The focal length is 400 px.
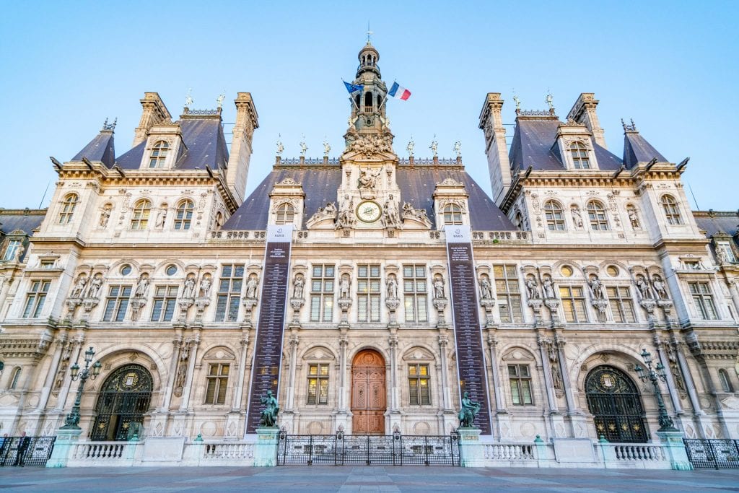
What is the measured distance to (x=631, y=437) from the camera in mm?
22562

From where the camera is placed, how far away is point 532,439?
21969mm

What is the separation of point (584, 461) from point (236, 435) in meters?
17.2

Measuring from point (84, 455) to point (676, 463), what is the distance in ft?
83.6

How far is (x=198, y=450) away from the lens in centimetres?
1681

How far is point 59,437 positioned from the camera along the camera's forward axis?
666 inches

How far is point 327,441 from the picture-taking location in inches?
816

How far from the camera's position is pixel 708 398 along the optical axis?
74.1 ft

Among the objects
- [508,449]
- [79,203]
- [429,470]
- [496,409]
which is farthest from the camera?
[79,203]

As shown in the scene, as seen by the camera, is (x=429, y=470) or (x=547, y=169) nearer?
(x=429, y=470)

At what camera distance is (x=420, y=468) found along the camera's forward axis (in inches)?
615

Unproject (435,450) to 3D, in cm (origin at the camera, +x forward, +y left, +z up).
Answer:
(2072, -344, -1062)

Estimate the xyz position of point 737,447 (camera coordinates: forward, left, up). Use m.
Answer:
(19.08, -17.70, -9.64)

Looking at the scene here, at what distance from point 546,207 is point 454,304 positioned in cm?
1076

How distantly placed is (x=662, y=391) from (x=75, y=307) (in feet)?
118

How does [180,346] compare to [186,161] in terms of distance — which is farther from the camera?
[186,161]

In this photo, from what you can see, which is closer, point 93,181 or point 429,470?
point 429,470

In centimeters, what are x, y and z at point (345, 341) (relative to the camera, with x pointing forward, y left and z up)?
(2397, 146, -575)

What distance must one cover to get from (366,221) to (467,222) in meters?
7.04

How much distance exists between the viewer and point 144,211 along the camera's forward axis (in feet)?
94.2

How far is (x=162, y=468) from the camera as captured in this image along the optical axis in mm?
16047

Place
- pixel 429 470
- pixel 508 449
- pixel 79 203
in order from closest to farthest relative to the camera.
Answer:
pixel 429 470, pixel 508 449, pixel 79 203

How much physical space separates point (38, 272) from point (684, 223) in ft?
140
